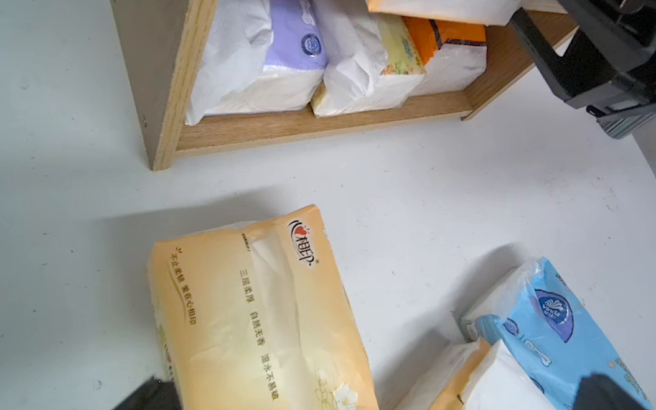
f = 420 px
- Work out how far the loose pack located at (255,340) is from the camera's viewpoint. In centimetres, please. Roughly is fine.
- 23 cm
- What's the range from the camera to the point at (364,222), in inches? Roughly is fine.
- 14 in
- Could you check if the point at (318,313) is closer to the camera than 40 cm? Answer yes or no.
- yes
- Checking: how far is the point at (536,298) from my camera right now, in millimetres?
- 345 mm
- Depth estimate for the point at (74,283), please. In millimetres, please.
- 259 mm
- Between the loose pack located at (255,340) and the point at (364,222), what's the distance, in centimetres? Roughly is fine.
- 14 cm
